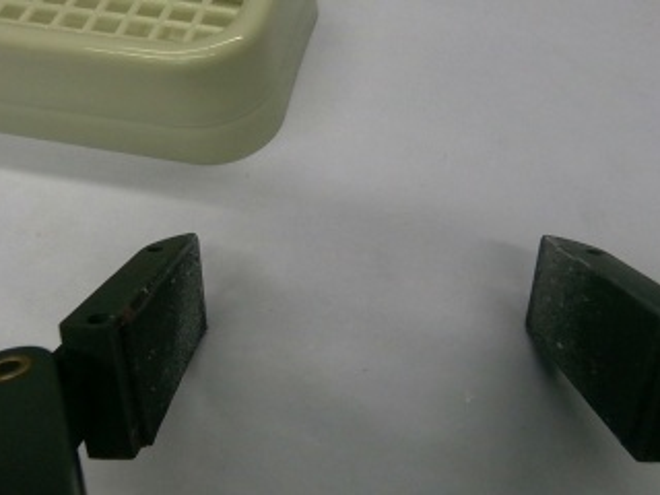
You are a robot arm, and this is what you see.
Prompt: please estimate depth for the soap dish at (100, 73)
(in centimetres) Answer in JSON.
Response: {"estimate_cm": 10.2}

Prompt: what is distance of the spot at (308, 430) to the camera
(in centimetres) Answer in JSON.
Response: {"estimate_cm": 9.4}

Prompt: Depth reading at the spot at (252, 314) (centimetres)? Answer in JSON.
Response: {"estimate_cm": 10.5}

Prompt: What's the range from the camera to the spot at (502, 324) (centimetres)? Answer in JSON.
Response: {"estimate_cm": 10.6}

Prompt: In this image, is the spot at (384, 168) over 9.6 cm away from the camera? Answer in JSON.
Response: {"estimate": true}

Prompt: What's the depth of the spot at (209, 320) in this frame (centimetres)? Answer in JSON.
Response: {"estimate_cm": 10.4}

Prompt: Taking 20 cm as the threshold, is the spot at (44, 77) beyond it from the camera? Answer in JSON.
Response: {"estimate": false}

